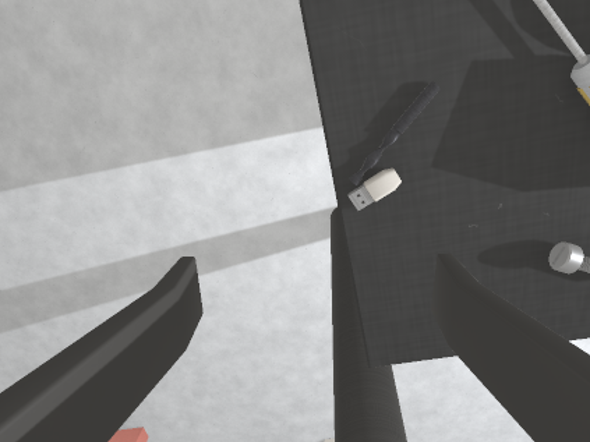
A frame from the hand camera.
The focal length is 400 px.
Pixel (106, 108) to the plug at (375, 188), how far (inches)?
41.0 inches

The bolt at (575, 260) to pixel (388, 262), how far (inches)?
4.5 inches

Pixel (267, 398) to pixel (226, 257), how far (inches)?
23.3 inches

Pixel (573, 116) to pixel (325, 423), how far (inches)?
59.4 inches

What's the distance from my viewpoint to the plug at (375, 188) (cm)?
24.1 centimetres

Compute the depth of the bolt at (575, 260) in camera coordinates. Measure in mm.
238 millimetres

